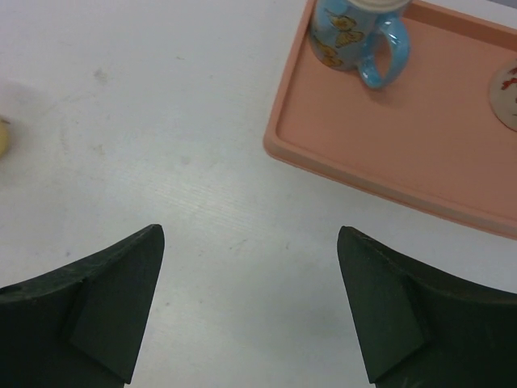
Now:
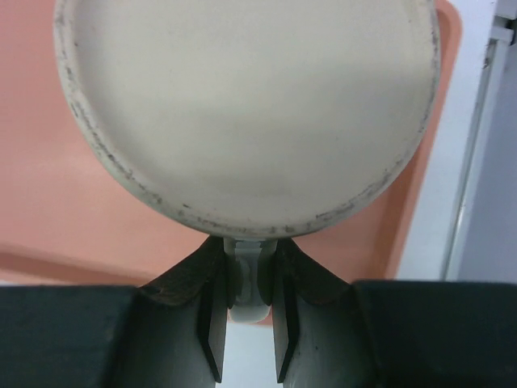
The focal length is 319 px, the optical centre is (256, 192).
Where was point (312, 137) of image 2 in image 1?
out of view
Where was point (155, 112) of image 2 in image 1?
out of view
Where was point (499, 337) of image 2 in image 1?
on the gripper
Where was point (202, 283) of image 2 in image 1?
on the gripper
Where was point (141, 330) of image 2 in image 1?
on the gripper
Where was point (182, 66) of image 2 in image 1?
out of view
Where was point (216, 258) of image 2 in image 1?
on the gripper
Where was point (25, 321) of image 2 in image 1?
on the gripper
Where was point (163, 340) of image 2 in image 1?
on the gripper
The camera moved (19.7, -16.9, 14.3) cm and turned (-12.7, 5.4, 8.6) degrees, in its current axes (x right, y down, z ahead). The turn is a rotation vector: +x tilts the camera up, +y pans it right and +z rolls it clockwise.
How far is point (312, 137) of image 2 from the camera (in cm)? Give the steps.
Match in image 1: out of view, so can't triangulate
Estimated depth ≈ 7.5 cm
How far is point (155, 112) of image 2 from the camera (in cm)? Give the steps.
Match in image 1: out of view, so can't triangulate
Estimated depth ≈ 7.2 cm
